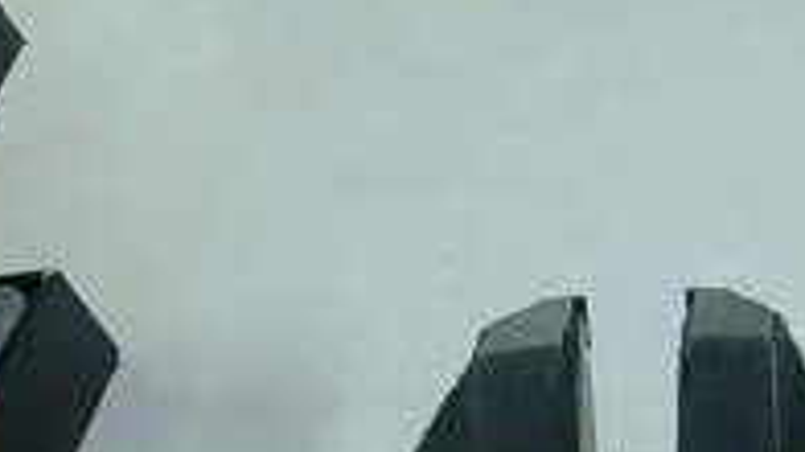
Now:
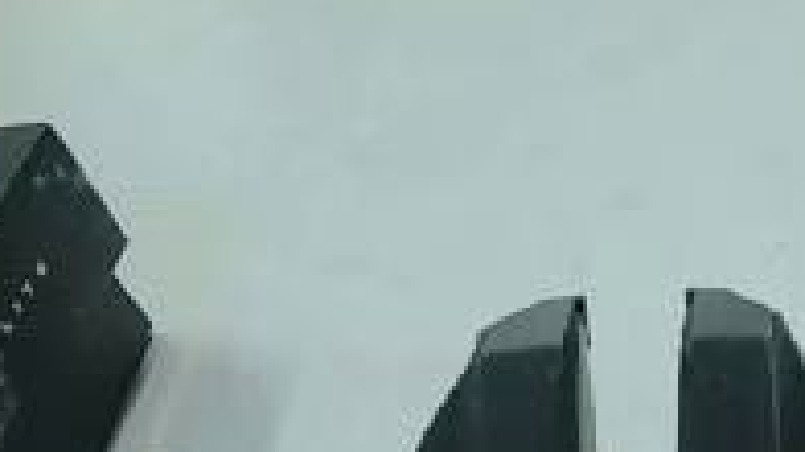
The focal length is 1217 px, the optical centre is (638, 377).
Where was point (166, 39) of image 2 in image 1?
[143, 54]
